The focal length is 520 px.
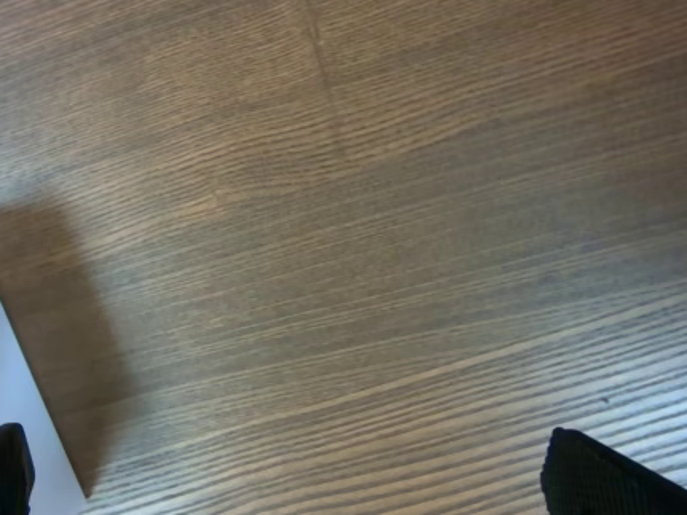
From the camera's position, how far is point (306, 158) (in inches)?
11.30

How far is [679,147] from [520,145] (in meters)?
0.085

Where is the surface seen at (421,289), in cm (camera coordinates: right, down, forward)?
(4.3, 1.8, 29.6)

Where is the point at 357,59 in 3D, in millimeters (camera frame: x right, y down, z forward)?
(7, -108, 285)

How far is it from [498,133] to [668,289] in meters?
0.128

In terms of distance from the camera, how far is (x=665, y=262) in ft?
0.987

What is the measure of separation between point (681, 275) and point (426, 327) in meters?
0.142

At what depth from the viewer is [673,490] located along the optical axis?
0.073 m

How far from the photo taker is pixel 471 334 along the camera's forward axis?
29.9 cm

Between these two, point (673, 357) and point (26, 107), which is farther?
point (673, 357)

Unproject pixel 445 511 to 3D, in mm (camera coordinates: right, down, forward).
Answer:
(59, 148, 306)

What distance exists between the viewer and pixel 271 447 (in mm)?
298

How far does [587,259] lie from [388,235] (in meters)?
0.110

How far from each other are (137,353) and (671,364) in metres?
0.303

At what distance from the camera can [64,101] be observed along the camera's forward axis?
0.912 feet

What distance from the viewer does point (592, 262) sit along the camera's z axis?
0.981 feet

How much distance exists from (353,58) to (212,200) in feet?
0.360

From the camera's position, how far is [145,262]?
11.29 inches

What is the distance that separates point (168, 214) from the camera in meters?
0.285
